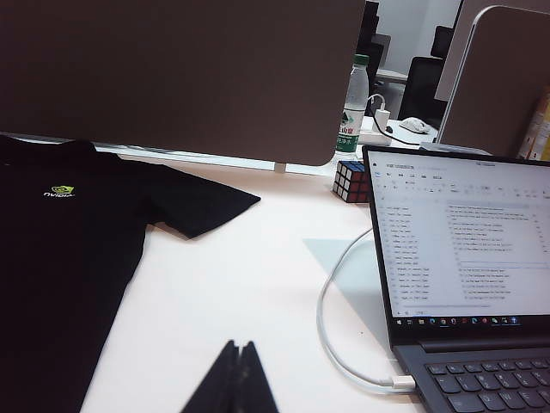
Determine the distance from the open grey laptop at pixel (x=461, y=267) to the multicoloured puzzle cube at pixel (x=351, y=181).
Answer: 298 millimeters
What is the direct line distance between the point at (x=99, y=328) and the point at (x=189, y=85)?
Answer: 467 millimeters
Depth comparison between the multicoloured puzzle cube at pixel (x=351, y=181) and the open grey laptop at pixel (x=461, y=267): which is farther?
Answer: The multicoloured puzzle cube
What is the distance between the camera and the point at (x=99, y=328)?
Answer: 340 millimeters
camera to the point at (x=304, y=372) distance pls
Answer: 332 millimeters
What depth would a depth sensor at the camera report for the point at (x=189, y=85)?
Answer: 684 millimeters
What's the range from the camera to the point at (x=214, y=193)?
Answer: 640 millimeters
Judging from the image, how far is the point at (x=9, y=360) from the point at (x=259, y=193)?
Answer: 435 millimeters
